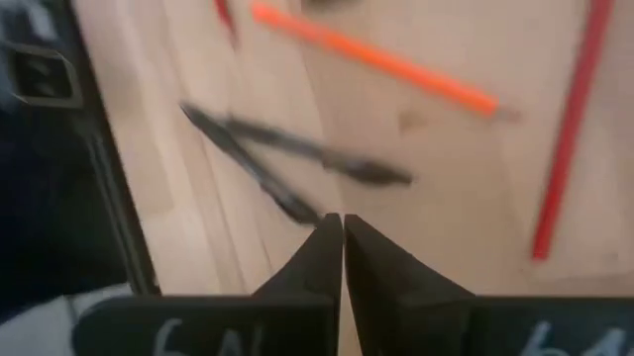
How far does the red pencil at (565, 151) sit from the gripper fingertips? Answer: 13.3 cm.
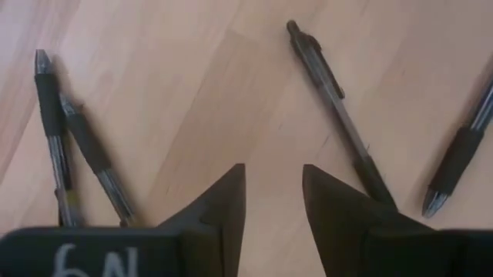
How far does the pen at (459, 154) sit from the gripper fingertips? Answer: 11.5 cm.
